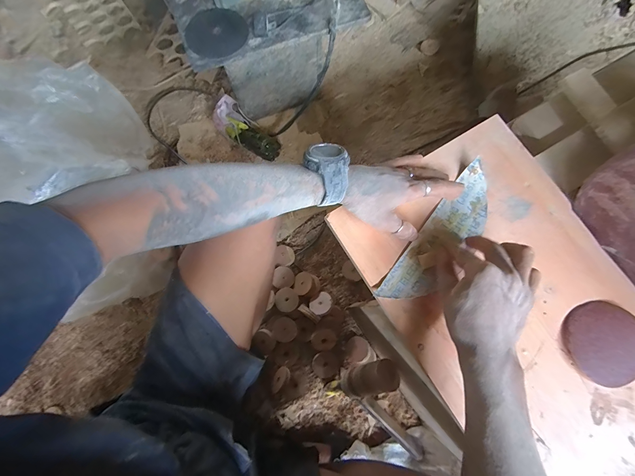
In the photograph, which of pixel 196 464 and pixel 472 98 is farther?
pixel 472 98

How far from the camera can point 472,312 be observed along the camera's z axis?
27.6 centimetres

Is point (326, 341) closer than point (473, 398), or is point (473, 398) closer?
point (473, 398)

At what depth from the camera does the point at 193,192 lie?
0.25 meters

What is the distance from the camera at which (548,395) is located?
0.34 metres

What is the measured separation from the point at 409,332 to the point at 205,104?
809 millimetres

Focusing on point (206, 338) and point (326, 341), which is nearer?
point (206, 338)

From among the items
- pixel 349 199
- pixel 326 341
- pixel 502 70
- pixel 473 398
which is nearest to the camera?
pixel 473 398

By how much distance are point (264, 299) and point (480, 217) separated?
337mm

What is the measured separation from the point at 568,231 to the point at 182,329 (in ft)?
1.76

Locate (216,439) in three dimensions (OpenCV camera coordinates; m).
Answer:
(-0.123, 0.246, 0.350)

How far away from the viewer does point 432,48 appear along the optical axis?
36.06 inches

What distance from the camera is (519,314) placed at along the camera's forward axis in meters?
0.28

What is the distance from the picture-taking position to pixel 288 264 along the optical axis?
26.25 inches

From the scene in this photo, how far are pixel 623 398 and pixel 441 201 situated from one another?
31.2 centimetres

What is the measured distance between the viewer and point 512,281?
27.5 cm

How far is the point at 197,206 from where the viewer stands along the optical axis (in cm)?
25.1

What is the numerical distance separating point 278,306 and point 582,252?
1.687 feet

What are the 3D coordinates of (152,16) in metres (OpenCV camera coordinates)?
(-0.572, -0.767, 0.997)

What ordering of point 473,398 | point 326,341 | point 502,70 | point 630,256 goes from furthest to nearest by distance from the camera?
point 502,70 → point 326,341 → point 630,256 → point 473,398

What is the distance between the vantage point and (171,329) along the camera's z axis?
388 mm

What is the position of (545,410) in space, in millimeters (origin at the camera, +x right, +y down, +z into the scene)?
(266, 201, 335)

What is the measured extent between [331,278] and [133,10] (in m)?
1.13
